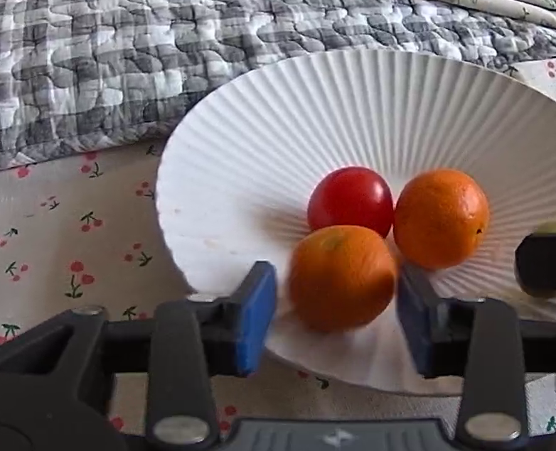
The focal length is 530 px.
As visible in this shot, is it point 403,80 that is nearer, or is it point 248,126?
point 248,126

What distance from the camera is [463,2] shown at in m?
0.34

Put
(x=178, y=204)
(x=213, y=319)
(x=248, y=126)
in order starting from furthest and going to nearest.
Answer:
(x=248, y=126) > (x=178, y=204) > (x=213, y=319)

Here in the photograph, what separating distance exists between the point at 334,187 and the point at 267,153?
0.05 m

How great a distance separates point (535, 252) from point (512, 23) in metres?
0.27

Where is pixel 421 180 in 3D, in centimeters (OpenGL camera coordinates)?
(6.0, 1.8, -21.4)

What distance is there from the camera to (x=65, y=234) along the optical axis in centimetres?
24.4

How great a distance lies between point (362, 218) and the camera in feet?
0.70

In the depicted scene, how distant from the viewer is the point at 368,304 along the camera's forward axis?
0.489 ft

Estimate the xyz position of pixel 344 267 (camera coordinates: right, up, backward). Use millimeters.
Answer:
(18, -12, -148)

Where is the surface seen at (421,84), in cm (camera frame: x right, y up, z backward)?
(8.1, 8.0, -28.5)

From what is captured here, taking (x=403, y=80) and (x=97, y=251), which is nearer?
(x=97, y=251)

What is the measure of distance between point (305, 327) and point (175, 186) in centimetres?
8.3

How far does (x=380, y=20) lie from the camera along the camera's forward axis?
325 millimetres

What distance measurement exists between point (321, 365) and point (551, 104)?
0.20 m

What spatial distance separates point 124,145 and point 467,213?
0.19 meters

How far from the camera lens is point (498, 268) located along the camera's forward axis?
21.5 cm

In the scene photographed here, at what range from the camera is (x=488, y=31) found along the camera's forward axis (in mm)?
337

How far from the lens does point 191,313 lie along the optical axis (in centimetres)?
10.0

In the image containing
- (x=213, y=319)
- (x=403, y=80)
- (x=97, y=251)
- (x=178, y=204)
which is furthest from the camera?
(x=403, y=80)

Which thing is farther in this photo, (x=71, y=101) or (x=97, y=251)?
(x=71, y=101)

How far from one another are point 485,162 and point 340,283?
15.2 cm

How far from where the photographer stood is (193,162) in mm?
231
